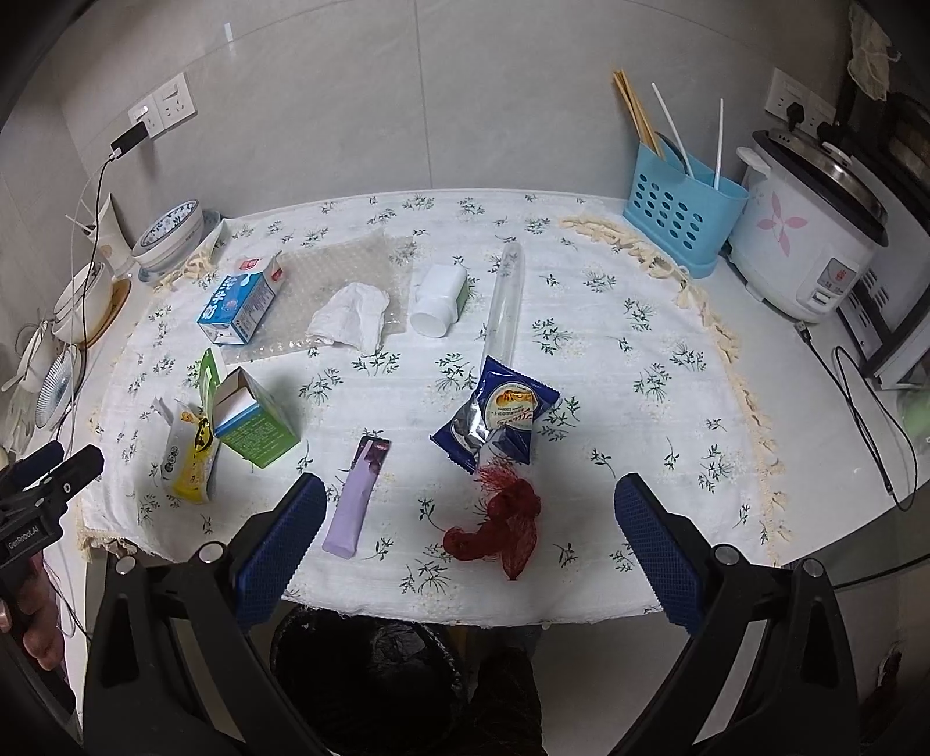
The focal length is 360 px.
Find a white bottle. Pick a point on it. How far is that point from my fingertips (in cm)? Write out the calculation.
Where the fingertips would meet: pixel (476, 478), depth ≈ 12.9 cm
White bottle: pixel (439, 300), depth ≈ 32.4 cm
Ahead = object depth - fingertip depth = 32.4 - 12.9 = 19.5 cm
Right of the fingertips ≈ -3.2 cm
Down from the fingertips ≈ -10.9 cm
Total distance = sqrt(ahead^2 + right^2 + down^2) = sqrt(19.5^2 + (-3.2)^2 + (-10.9)^2) = 22.6 cm
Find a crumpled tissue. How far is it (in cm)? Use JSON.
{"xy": [352, 314], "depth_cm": 33.0}
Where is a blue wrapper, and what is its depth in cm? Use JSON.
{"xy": [500, 413], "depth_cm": 27.7}
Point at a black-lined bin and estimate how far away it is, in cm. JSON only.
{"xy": [361, 675], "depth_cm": 47.7}
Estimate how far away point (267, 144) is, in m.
0.41
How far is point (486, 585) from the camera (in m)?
0.23
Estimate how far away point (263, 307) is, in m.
0.36
